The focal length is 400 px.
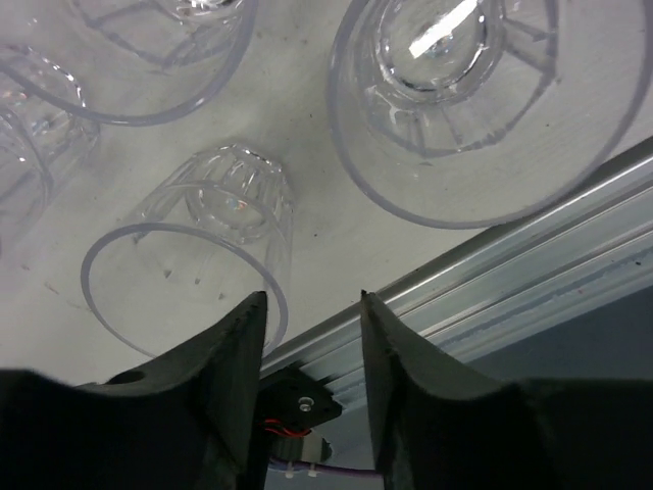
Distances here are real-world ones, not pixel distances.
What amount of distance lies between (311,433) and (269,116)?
29.9 centimetres

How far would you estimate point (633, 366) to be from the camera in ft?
0.975

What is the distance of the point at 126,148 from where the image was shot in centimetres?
21.6

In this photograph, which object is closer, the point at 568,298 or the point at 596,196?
the point at 596,196

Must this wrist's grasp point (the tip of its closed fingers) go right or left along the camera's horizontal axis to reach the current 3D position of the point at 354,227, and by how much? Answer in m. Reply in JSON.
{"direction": "right", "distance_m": 0.021}

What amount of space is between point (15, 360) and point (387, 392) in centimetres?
40.4

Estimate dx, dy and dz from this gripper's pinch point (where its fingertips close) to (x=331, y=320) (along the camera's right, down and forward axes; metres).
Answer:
(0.007, 0.028, 0.142)

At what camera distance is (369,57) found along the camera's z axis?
0.181 metres

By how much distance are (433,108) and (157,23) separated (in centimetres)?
13.3

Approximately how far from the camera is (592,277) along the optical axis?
24.4cm

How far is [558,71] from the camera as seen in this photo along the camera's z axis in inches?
7.08

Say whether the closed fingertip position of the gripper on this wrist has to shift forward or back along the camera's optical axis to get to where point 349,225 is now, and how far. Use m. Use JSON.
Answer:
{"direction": "forward", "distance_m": 0.091}

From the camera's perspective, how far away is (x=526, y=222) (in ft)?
0.744

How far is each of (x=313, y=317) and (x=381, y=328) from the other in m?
0.193

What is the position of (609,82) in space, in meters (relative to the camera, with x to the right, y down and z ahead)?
(0.128, -0.077, 0.181)

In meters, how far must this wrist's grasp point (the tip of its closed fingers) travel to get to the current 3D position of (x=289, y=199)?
0.099

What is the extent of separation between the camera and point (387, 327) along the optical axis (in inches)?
4.04

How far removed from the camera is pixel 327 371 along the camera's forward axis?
32.3 cm

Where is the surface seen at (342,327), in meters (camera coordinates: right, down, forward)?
(0.007, 0.058, 0.291)

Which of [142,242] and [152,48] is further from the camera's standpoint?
[142,242]

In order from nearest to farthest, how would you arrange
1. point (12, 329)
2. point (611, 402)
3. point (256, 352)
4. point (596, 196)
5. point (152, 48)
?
point (611, 402), point (256, 352), point (152, 48), point (596, 196), point (12, 329)

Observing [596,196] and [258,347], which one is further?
[596,196]

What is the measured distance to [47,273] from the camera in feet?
0.915

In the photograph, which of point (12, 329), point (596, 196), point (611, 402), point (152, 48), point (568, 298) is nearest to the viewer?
point (611, 402)

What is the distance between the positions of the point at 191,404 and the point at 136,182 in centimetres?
19.8

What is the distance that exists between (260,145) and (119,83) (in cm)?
7.4

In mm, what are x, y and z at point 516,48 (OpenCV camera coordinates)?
(82, -89, 175)
